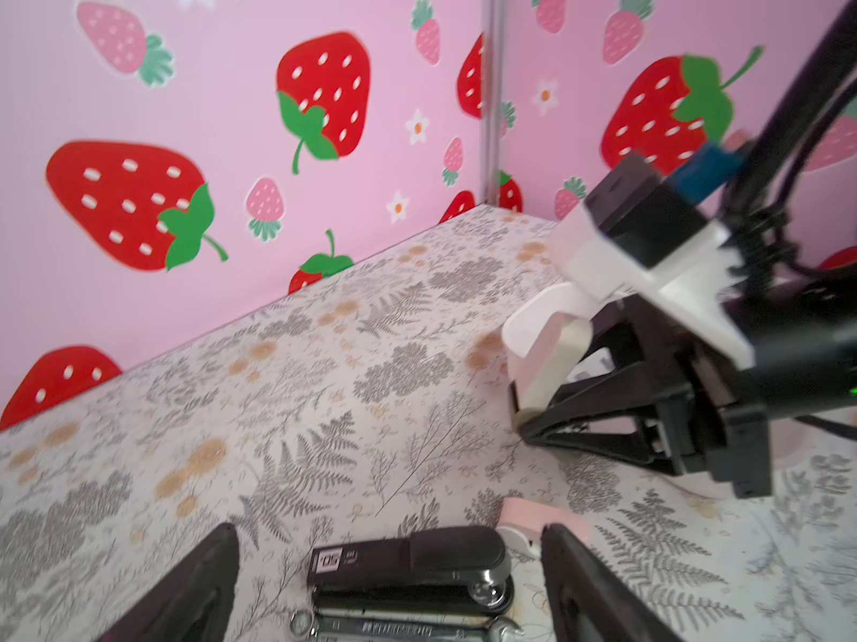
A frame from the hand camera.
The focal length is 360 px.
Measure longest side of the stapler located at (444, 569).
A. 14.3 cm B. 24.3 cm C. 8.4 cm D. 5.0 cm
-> A.
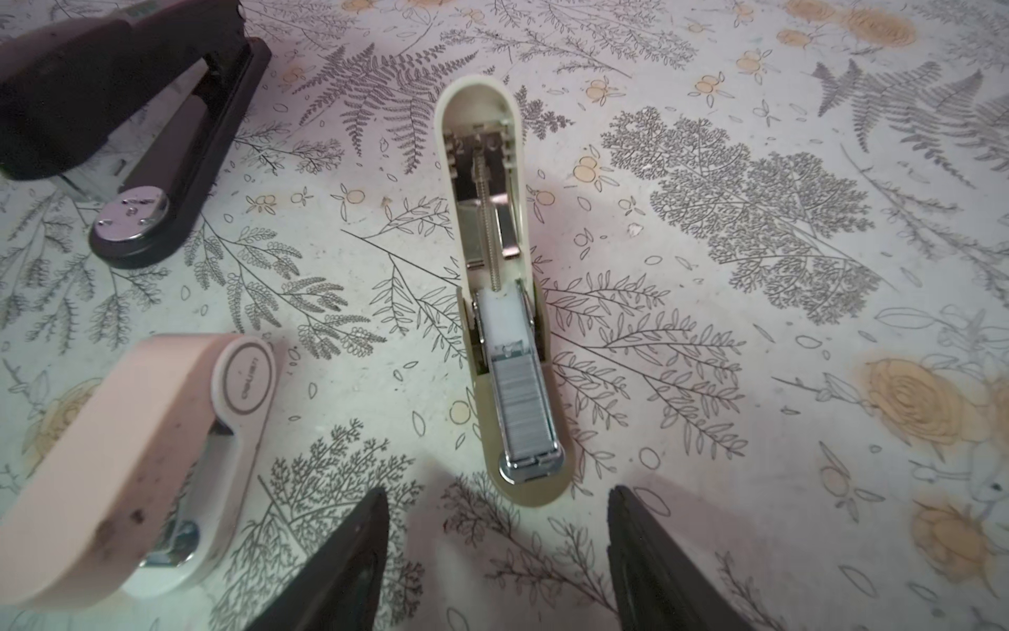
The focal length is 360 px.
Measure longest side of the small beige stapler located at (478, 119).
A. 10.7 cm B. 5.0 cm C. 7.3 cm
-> A.
